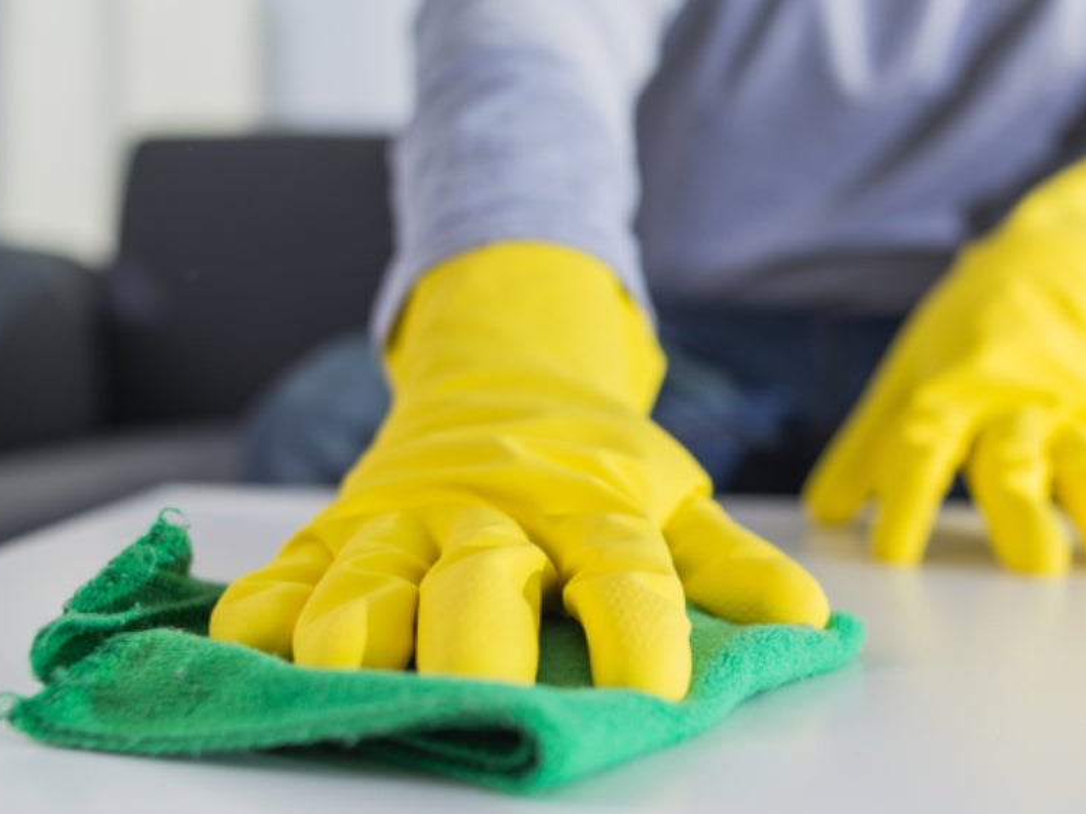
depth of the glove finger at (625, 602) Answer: 51.2 centimeters
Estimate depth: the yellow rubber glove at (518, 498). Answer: 60.3 centimeters
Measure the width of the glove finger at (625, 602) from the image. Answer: 2.5 centimeters
